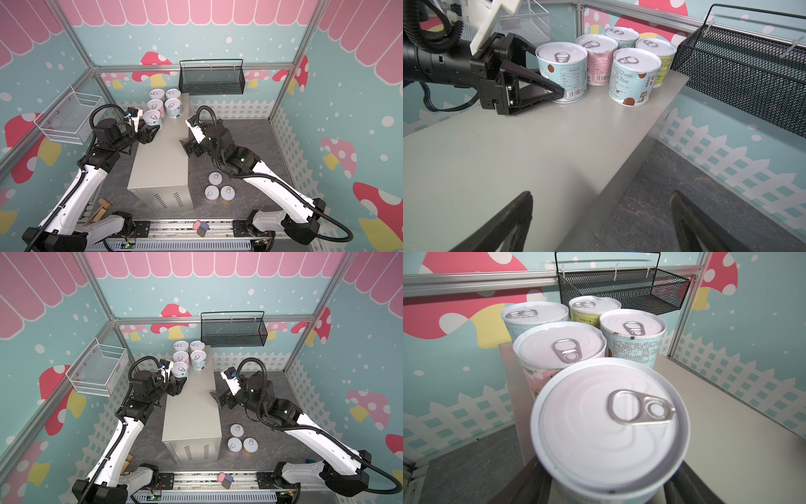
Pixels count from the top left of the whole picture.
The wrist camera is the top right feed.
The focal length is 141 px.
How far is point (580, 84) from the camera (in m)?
0.22
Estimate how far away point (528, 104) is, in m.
0.20
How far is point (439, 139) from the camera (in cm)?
16.5
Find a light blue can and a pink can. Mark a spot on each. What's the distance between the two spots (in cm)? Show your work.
Light blue can: at (562, 65), depth ≈ 18.4 cm
Pink can: at (597, 59), depth ≈ 23.6 cm
Gap across the image ≈ 5.3 cm
Depth gap = 23.6 − 18.4 = 5.2 cm
Straight-line distance = √(gap across the image² + depth gap²) = √(5.3² + 5.2²) = 7.4 cm
